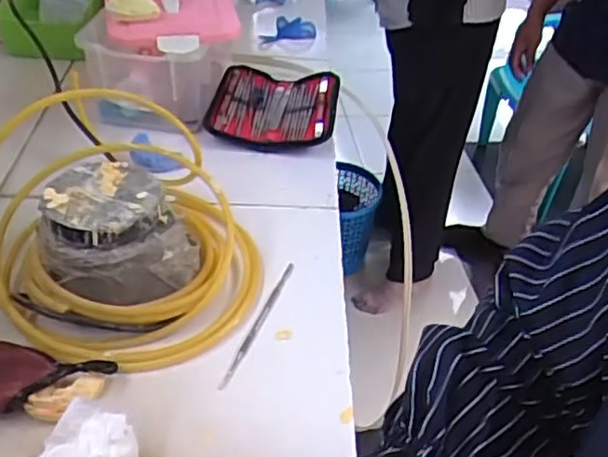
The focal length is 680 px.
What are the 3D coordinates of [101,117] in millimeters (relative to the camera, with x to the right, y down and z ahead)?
(-268, -147, 914)

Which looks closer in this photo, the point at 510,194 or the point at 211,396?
the point at 211,396

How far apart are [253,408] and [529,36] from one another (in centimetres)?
124.7

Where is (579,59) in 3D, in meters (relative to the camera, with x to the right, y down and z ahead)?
(0.527, -0.323, 1.283)

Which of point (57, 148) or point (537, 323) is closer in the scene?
point (537, 323)

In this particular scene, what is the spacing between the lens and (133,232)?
604 millimetres

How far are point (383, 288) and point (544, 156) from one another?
1.766 feet

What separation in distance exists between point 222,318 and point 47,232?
0.176m

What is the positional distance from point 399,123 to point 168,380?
110.4cm

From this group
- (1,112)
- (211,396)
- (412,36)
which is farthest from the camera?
(412,36)

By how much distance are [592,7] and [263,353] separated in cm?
103.8

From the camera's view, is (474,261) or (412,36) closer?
(412,36)

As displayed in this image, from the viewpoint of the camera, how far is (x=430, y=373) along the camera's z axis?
13.77 inches

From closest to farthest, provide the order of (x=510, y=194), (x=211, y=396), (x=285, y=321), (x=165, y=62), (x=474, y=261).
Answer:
(x=211, y=396)
(x=285, y=321)
(x=165, y=62)
(x=510, y=194)
(x=474, y=261)

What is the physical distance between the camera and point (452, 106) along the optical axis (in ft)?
5.363

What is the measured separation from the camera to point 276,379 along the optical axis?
61.4 centimetres

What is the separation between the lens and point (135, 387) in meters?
0.595

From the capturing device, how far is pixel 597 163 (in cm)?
154.7

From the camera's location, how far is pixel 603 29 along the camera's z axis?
126.4 cm

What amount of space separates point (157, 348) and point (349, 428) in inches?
7.43

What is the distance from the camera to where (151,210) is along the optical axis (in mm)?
621

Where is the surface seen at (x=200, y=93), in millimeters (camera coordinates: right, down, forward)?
(-134, -174, 891)

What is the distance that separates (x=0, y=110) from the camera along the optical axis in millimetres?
943
